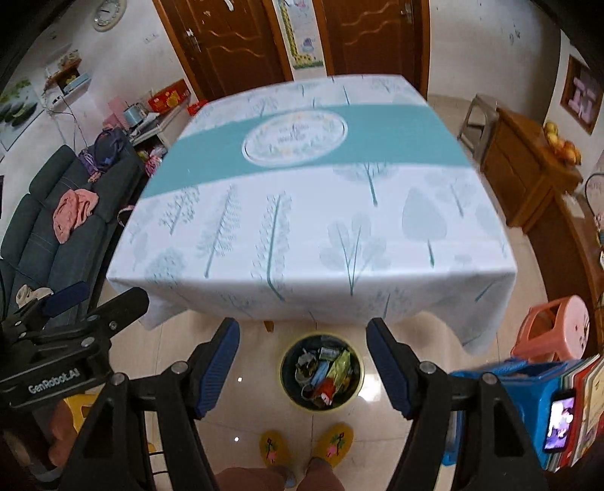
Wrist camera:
Relative to the camera, is point column 113, row 221 farther off than point column 280, row 211? Answer yes or no.
yes
How far is point column 397, row 85 from where the picture was taken? A rough figure will do.
458 millimetres
In this image, which is closer: point column 451, row 301 or point column 443, row 386?
point column 443, row 386
For point column 141, row 174 and point column 240, row 189, which is farther from the camera?
point column 141, row 174
